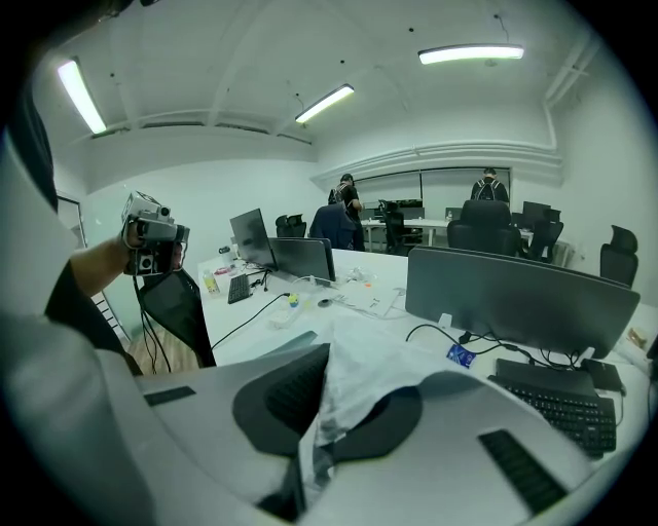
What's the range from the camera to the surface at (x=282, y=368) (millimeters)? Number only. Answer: 68
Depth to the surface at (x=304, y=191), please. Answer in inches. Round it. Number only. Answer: 151
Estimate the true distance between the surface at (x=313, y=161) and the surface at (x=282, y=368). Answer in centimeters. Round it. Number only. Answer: 496
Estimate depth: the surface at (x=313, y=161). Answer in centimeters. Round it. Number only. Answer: 394
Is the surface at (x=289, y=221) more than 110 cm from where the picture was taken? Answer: Yes
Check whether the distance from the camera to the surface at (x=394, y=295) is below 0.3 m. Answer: No
